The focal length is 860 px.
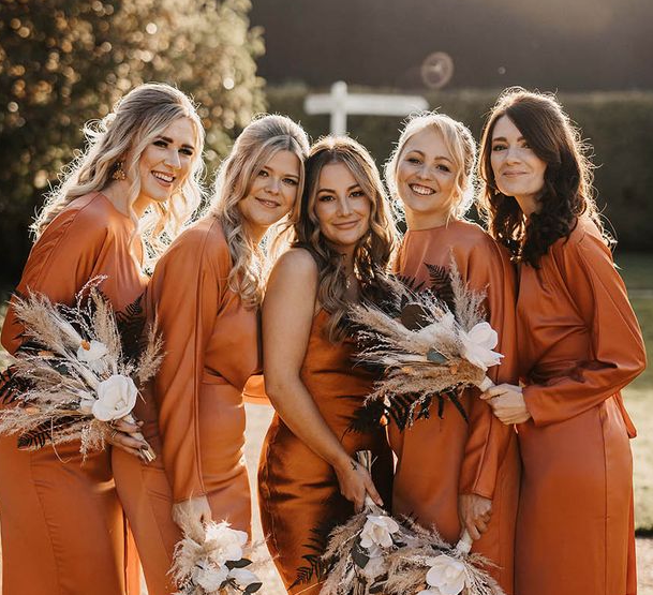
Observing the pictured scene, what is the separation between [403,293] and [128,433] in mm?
1174

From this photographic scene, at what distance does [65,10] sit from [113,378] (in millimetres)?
8644

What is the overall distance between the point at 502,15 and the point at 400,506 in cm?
3138

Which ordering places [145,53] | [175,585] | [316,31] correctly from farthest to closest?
[316,31] > [145,53] > [175,585]

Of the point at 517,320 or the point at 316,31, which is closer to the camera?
the point at 517,320

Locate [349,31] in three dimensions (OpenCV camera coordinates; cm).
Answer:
(82, -964, 3131)

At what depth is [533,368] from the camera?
11.9ft

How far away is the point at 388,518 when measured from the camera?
3.24m

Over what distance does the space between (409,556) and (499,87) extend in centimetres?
2877

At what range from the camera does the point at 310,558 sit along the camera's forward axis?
11.0 ft

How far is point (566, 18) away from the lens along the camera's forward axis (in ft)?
106

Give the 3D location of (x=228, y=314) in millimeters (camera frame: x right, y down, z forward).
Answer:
(-388, 68, 3404)

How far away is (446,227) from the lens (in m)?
3.63

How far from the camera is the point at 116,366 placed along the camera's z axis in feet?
10.2

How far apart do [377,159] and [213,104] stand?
12114 millimetres

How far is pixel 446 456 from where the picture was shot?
134 inches

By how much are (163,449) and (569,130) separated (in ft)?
7.09

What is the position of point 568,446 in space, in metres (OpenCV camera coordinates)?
(0.95, 0.58, 3.35)

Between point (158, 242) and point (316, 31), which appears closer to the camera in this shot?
point (158, 242)

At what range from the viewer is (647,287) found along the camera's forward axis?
19678 mm

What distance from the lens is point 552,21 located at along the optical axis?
3218cm

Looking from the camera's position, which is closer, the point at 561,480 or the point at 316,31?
the point at 561,480

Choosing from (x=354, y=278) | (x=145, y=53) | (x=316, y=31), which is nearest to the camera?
(x=354, y=278)
